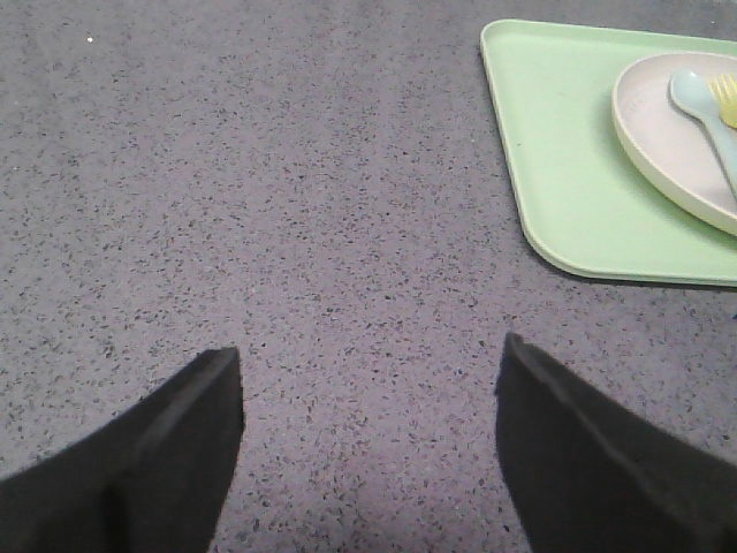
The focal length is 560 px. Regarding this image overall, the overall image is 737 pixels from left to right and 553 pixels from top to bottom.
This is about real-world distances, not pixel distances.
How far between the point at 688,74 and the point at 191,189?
376 mm

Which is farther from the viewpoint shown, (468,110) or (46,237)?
(468,110)

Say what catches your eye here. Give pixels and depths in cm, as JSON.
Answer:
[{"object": "plate", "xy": [658, 128], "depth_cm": 40.5}, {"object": "tray", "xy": [563, 149], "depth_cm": 38.5}]

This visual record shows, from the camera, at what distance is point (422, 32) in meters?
0.469

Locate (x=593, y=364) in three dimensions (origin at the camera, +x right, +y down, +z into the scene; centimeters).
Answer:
(11.1, 5.6, 28.1)

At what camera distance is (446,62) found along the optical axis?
17.46 inches

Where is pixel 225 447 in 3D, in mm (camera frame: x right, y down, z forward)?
(-26, 35, 102)

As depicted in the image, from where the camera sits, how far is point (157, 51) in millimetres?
412

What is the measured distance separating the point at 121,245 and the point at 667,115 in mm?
380

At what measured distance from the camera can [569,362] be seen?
0.920 feet

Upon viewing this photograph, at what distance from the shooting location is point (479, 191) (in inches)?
13.85

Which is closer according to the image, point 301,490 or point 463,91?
point 301,490

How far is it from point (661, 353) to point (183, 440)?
0.893ft

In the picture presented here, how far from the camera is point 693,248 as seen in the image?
0.337 metres

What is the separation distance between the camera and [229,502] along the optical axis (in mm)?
221

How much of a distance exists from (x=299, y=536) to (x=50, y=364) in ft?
0.437

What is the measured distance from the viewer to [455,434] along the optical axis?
0.818ft
